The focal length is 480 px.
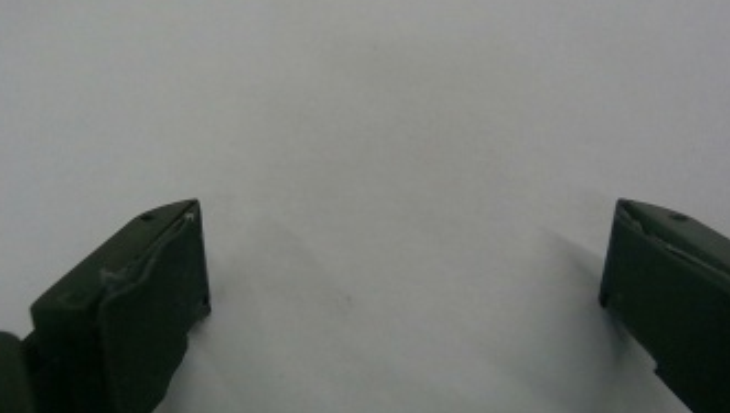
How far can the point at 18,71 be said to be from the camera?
5.25 inches

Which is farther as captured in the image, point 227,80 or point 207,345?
point 227,80

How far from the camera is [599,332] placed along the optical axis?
0.319ft

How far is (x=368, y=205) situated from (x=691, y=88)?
0.340 feet

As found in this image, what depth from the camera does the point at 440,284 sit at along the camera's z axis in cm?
11.4

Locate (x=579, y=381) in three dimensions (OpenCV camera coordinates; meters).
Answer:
(0.046, 0.038, 0.104)

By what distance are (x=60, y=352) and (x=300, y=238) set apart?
0.062 meters

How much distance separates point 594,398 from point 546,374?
0.035 feet

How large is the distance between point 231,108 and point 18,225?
0.059 metres

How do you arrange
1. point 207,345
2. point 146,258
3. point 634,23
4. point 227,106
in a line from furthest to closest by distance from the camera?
point 634,23 > point 227,106 > point 207,345 > point 146,258

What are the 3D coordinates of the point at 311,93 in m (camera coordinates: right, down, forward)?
(-0.015, -0.032, 0.134)

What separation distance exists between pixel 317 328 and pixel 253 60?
7.9 centimetres

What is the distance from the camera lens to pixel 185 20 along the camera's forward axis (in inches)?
5.63

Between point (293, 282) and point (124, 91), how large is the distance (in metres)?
0.066

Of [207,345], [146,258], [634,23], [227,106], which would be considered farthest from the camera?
[634,23]

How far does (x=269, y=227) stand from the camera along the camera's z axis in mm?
118

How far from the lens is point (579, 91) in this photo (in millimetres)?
138

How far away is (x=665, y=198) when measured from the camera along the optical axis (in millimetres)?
114

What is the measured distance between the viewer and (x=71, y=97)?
4.69 inches

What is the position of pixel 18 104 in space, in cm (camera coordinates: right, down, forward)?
(-9.4, -2.8, 12.8)

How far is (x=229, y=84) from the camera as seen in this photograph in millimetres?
133

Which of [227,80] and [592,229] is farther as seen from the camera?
[227,80]
